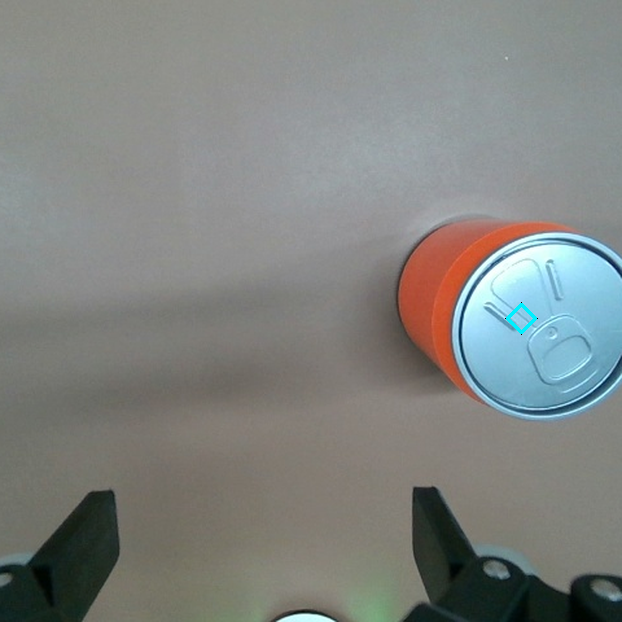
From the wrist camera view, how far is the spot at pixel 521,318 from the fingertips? 33.4 cm
